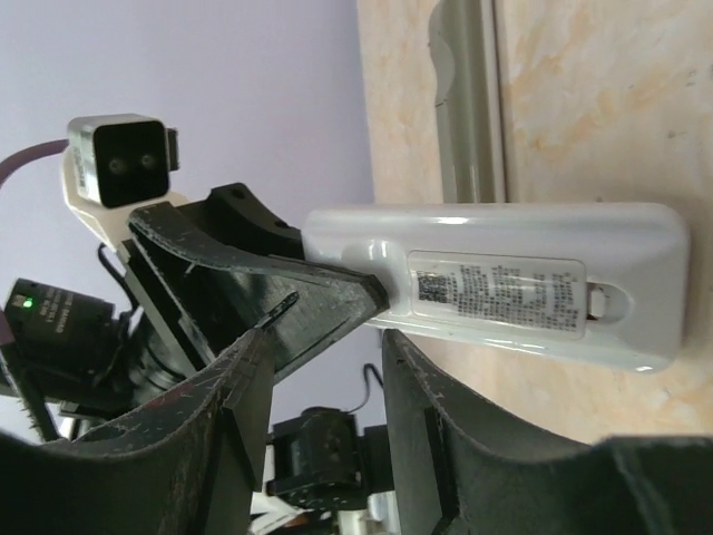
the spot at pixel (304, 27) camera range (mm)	631
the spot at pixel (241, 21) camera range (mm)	621
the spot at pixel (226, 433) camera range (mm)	81
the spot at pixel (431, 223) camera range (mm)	163
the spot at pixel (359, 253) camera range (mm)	181
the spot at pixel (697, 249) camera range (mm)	132
